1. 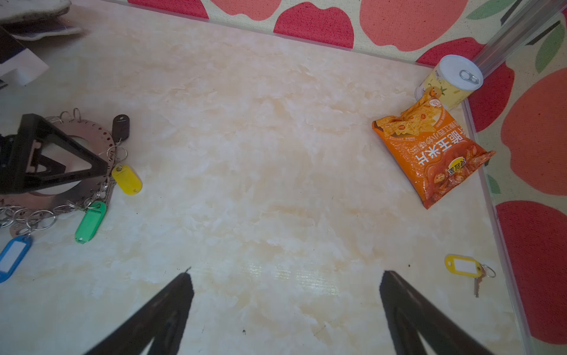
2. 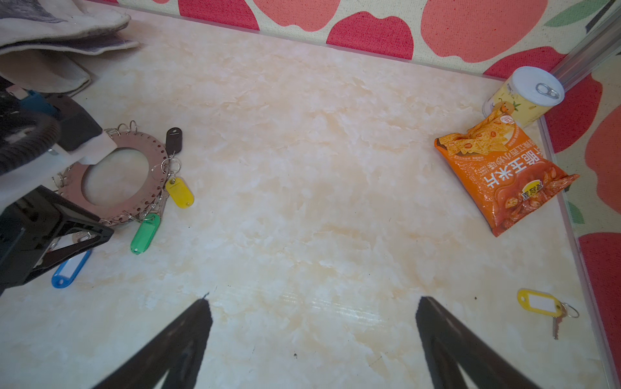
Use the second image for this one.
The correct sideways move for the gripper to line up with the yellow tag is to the left.
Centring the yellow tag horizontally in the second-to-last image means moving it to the left.
